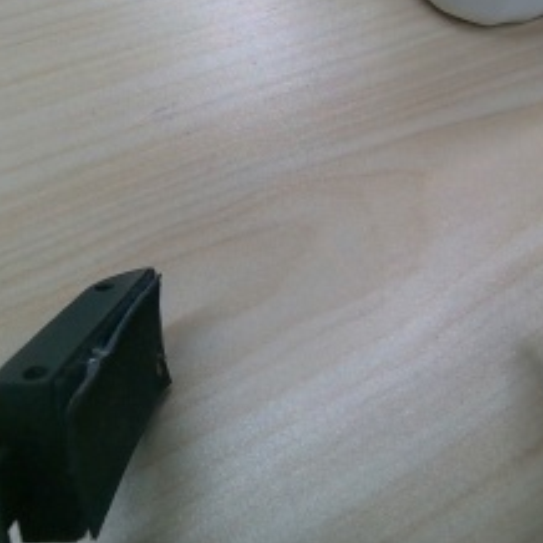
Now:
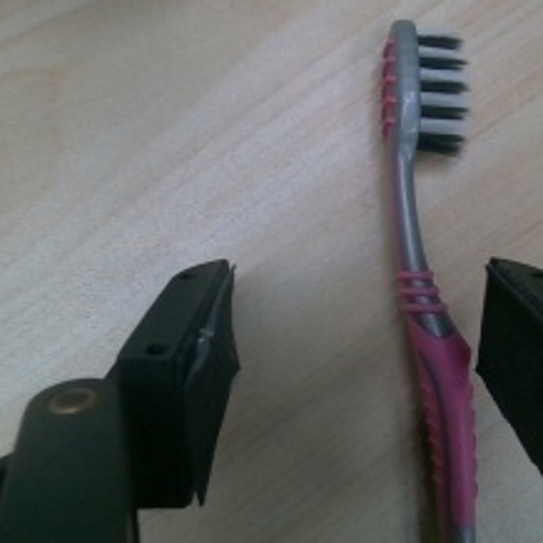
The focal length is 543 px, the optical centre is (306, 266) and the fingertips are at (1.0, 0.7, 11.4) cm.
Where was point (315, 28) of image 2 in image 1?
out of view
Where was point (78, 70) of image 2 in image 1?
[439, 174]
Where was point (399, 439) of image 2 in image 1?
out of view
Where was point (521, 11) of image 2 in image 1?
out of view
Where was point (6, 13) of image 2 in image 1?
[375, 127]
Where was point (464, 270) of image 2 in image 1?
out of view
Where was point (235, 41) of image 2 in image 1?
out of view
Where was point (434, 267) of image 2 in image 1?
out of view
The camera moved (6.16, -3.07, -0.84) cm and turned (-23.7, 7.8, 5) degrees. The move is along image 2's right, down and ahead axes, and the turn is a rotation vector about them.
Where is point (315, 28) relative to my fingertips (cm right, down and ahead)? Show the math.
Same point in image 1: out of view, so can't triangulate
Estimated depth ≈ 12.7 cm
Right of the camera = (x − centre x) × depth / focal length = (315 − 306) × 12.7 / 543 = 0.2 cm
Down from the camera = (y − centre y) × depth / focal length = (28 − 266) × 12.7 / 543 = -5.6 cm
From the fingertips = (right, down, depth) − fingertips = (0.2, -5.6, 12.7) − (1.0, 0.7, 11.4) = (-0.8, -6.3, 1.3) cm
Between the fingers? no
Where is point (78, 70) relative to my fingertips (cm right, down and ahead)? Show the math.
Same point in image 1: (439, 174)
Lens distortion: small
Corrected for the turn = (439, 174) rotated by (23.7, -7.8, -5) degrees = (358, -95)
Parallax in x = 358 − 78 = 280 px
Pixels from centre = 358 − 306 = 52 px
Depth = (focal length × move right − pixels from centre × move ahead) / parallax = (543 × 6.16 − 52 × (-0.84)) / 280 = (3344.88 − (-43.68)) / 280 = 3388.56 / 280 = 12.1 cm
Right of the camera = (x − centre x) × depth / focal length = (78 − 306) × 12.1 / 543 = -5.1 cm
Down from the camera = (y − centre y) × depth / focal length = (70 − 266) × 12.1 / 543 = -4.4 cm
From the fingertips = (right, down, depth) − fingertips = (-5.1, -4.4, 12.1) − (1.0, 0.7, 11.4) = (-6.1, -5.1, 0.7) cm
Between the fingers? no
